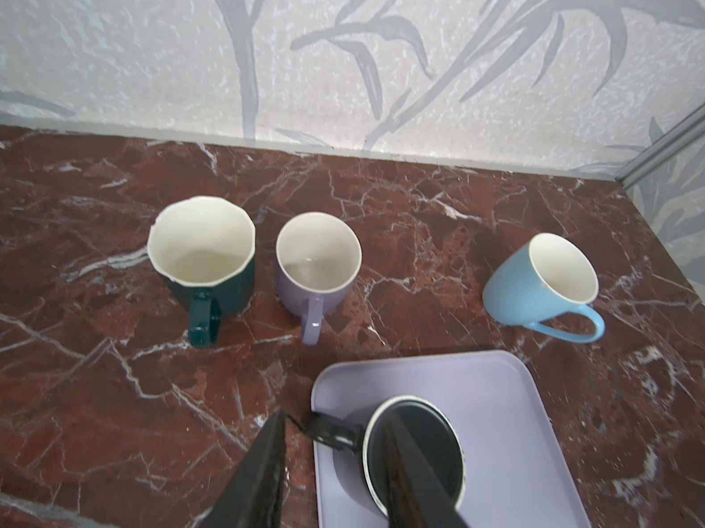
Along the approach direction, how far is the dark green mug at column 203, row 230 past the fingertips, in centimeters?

Looks like 19.7 centimeters.

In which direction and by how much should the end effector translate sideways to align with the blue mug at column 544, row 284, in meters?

For the blue mug at column 544, row 284: 0.224 meters right.

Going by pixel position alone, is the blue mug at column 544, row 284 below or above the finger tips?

The blue mug at column 544, row 284 appears above the finger tips in the photo.

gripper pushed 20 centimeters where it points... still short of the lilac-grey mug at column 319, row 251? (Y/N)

Y

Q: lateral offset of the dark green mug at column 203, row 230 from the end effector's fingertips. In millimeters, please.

That's 121 millimeters left.

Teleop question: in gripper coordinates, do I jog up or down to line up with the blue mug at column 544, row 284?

You'd move down.

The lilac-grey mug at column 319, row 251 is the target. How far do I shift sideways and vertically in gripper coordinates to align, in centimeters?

You'd move 1.7 centimeters left and 6.5 centimeters down.

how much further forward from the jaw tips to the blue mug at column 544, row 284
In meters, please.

The blue mug at column 544, row 284 is 0.209 meters ahead.

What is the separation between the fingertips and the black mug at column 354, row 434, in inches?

Approximately 5.9 inches.

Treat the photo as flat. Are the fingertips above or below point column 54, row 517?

In the photo, the fingertips are above point column 54, row 517.

